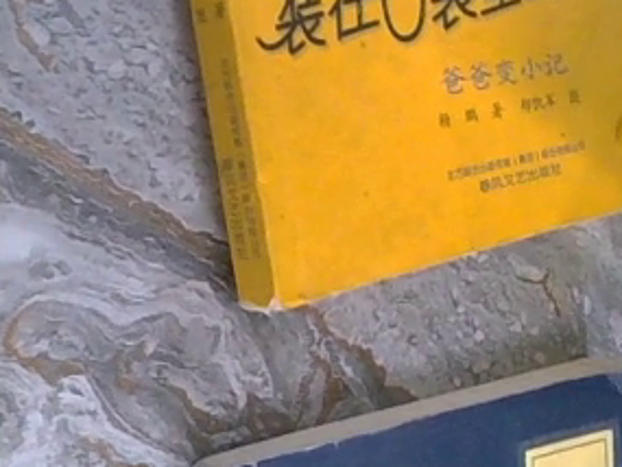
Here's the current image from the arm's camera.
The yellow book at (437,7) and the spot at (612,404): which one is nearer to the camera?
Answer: the yellow book at (437,7)
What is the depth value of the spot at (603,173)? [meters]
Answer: 0.224 m
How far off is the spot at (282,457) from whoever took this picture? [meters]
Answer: 0.174 m
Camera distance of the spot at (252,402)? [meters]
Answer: 0.181 m
